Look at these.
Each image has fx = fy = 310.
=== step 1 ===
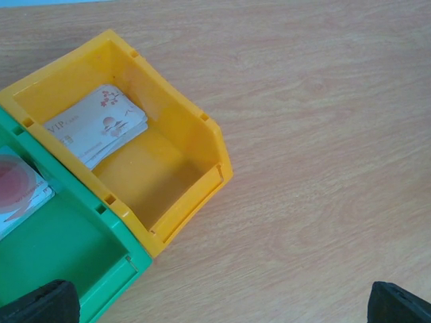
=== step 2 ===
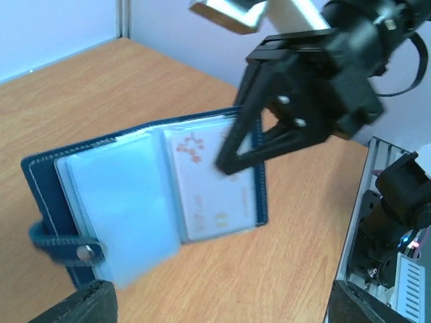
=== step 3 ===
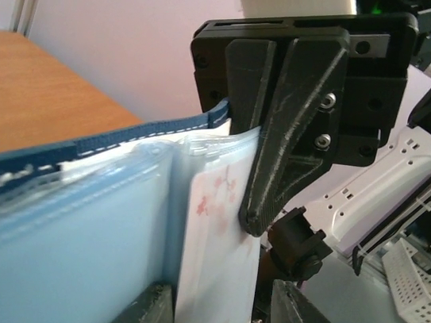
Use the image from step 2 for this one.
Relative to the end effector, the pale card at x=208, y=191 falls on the left.
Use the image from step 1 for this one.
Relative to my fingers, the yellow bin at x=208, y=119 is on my left.
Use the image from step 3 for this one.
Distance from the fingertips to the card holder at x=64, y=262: 5cm.
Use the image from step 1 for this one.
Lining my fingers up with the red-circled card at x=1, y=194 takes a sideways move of 19cm to the left.
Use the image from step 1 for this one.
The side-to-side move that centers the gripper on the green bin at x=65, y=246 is 15cm to the left.
